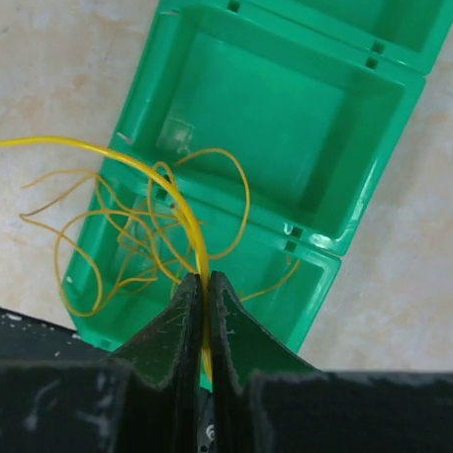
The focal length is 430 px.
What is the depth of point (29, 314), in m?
0.379
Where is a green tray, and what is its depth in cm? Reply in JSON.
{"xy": [251, 87], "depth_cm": 33.3}
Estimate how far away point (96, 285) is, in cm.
33.0
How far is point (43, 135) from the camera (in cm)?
35.1
